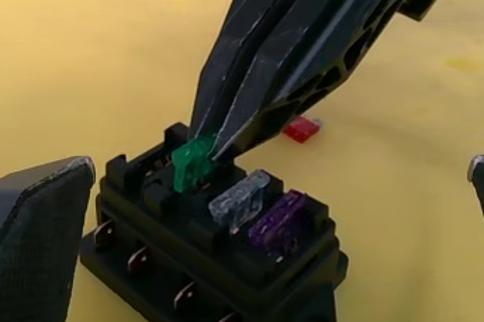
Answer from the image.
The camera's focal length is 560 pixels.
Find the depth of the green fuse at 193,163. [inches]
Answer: Around 5.8 inches
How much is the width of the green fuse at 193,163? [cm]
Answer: Around 1.1 centimeters
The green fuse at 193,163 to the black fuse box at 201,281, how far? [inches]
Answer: Around 1.2 inches
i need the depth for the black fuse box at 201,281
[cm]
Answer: Around 14.5 centimeters
